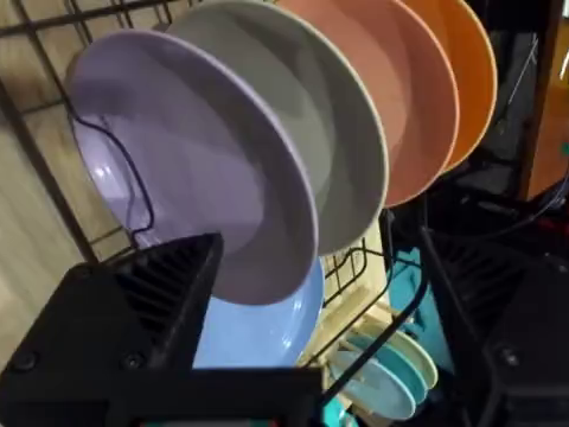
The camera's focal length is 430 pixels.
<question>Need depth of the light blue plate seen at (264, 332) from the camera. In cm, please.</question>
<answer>Approximately 42cm</answer>
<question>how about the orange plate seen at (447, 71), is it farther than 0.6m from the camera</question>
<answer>No</answer>
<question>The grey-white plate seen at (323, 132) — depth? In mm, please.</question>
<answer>Approximately 259mm</answer>
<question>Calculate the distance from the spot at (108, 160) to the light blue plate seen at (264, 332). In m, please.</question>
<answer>Approximately 0.22m</answer>
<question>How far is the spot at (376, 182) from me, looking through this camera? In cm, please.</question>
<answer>Approximately 24cm</answer>
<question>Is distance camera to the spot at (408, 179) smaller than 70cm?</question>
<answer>Yes</answer>
